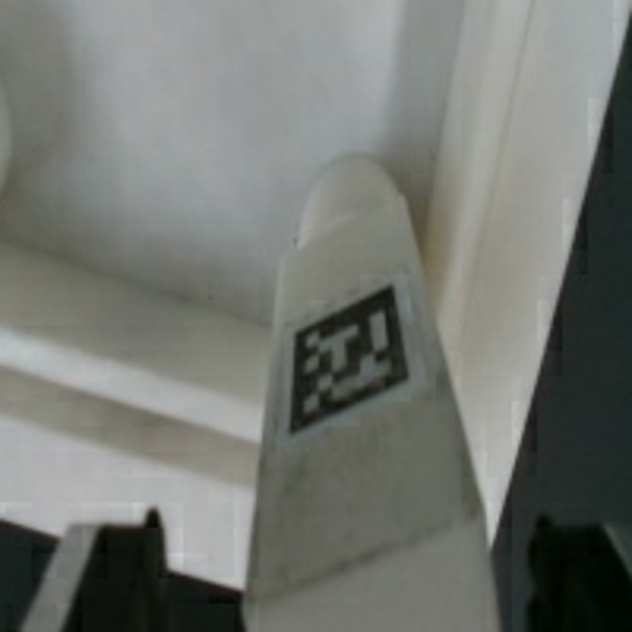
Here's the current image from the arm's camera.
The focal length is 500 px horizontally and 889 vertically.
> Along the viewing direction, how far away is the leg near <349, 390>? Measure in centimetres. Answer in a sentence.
The distance between the lens and the leg near <349, 390> is 7.7 cm.
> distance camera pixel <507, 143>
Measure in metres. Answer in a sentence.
Pixel <507, 143> sits 0.110 m from the camera.
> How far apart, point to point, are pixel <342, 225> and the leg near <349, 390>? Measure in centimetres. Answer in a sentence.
Taking depth into account, pixel <342, 225> and the leg near <349, 390> are 4.2 cm apart.
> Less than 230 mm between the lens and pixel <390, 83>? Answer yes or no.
Yes
